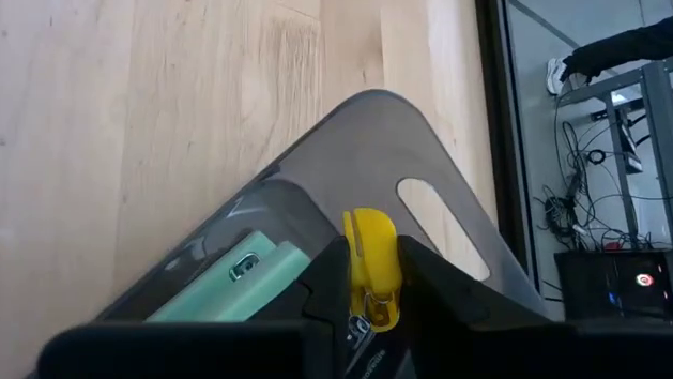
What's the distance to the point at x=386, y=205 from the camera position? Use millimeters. 148 millimeters.
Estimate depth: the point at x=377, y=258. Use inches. 3.8 inches.
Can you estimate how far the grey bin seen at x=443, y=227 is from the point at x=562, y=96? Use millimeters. 2367 millimeters.
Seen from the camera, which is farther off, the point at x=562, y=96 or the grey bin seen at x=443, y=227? The point at x=562, y=96.
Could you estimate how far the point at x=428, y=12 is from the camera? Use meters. 0.264 meters.
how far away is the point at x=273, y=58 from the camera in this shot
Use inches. 7.1 inches.
